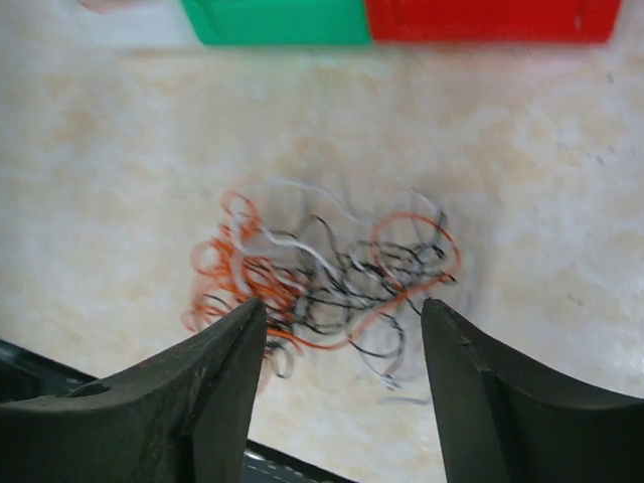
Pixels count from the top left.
sensor-to-point at column 607, row 191 distance:
0.214m.
the point at column 409, row 259 distance to camera:
0.260m.
distance between the point at column 607, row 191 and the point at column 311, row 143:
0.178m.
the point at column 514, row 235–the point at column 61, row 271 distance:
0.377m.
the point at column 346, row 409–the point at column 140, row 144 distance:
0.260m.
the point at column 514, row 235/the point at column 140, row 144 closer to camera:
The point at column 514, row 235.
